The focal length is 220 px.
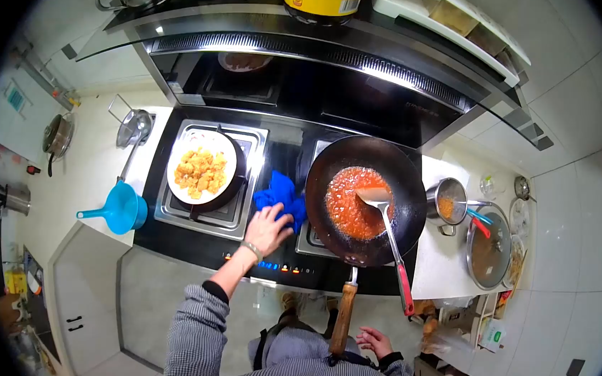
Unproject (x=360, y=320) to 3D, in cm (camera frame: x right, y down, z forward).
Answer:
(40.0, 90.3, 126.4)

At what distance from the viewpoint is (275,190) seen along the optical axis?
60.3 centimetres

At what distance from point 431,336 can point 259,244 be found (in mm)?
1087

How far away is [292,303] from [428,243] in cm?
95.4

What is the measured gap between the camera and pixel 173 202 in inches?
23.18

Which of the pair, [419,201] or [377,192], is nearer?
[419,201]

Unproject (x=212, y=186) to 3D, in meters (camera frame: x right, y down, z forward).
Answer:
(-0.228, -0.005, 0.537)

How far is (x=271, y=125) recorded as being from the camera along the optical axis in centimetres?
67.3

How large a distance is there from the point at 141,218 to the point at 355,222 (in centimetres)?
62.1

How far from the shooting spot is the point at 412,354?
1.185m

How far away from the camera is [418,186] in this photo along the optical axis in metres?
0.524

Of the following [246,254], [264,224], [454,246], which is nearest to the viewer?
[246,254]

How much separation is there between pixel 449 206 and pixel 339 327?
49.1 centimetres

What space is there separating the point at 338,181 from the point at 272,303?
1.035 m

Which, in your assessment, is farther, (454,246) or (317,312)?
(317,312)

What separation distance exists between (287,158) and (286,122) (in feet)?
0.431

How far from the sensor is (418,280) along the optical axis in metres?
0.583

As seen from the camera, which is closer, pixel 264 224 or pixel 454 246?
pixel 264 224

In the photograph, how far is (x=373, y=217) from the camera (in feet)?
1.867

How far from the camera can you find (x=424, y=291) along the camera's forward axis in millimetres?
577

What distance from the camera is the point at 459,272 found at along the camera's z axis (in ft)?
1.959

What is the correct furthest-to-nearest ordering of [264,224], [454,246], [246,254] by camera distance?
[454,246]
[264,224]
[246,254]

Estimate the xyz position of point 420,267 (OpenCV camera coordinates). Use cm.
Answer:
(37.7, 25.0, 59.3)
